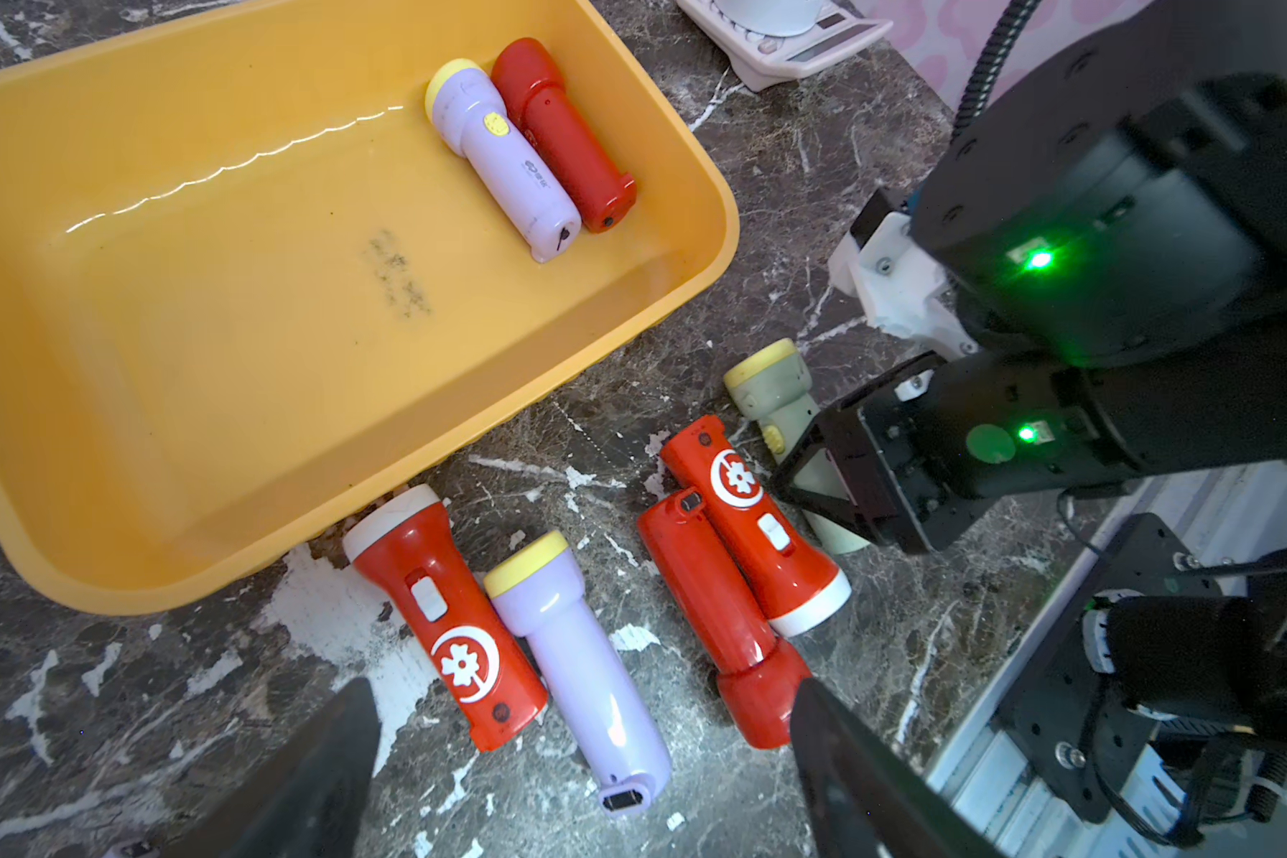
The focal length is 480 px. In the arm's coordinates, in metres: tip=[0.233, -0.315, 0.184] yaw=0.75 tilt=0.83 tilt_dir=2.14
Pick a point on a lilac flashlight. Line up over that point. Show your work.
Lilac flashlight: pixel (581, 673)
Where the gripper would land: (526, 648)
Error right in the image ≈ 0.025 m
Error up in the image ≈ -0.010 m
Image right, in the arm's axes = (cos(yaw), sin(yaw)) = (cos(0.75), sin(0.75)) = (0.732, 0.682)
Image up, in the arm's axes = (-sin(yaw), cos(yaw)) = (-0.682, 0.732)
Move = error right * image right + error up * image up = 0.025 * (0.732, 0.682) + (-0.010) * (-0.682, 0.732) = (0.025, 0.010) m
New position = tip + move = (0.233, -0.315) + (0.025, 0.010) = (0.258, -0.305) m
Length of the move = sqrt(0.025^2 + 0.010^2) = 0.027 m
Lined up to begin with (within 0.02 m)? 0.027 >= 0.02, so no
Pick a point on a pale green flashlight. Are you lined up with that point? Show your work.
Pale green flashlight: pixel (771, 388)
Where the gripper would land: (526, 648)
Error right in the image ≈ 0.140 m
Error up in the image ≈ 0.132 m
Image right, in the arm's axes = (cos(yaw), sin(yaw)) = (cos(0.75), sin(0.75)) = (0.732, 0.682)
Image up, in the arm's axes = (-sin(yaw), cos(yaw)) = (-0.682, 0.732)
Move = error right * image right + error up * image up = 0.140 * (0.732, 0.682) + 0.132 * (-0.682, 0.732) = (0.012, 0.192) m
New position = tip + move = (0.233, -0.315) + (0.012, 0.192) = (0.245, -0.123) m
Length of the move = sqrt(0.012^2 + 0.192^2) = 0.192 m
Lined up (within 0.02 m)? 0.192 >= 0.02, so no
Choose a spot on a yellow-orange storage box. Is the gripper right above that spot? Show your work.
Yellow-orange storage box: pixel (722, 223)
Where the gripper would land: (526, 648)
Error right in the image ≈ 0.097 m
Error up in the image ≈ 0.206 m
Image right, in the arm's axes = (cos(yaw), sin(yaw)) = (cos(0.75), sin(0.75)) = (0.732, 0.682)
Image up, in the arm's axes = (-sin(yaw), cos(yaw)) = (-0.682, 0.732)
Move = error right * image right + error up * image up = 0.097 * (0.732, 0.682) + 0.206 * (-0.682, 0.732) = (-0.069, 0.217) m
New position = tip + move = (0.233, -0.315) + (-0.069, 0.217) = (0.164, -0.098) m
Length of the move = sqrt((-0.069)^2 + 0.217^2) = 0.228 m
Lined up (within 0.02 m)? 0.228 >= 0.02, so no
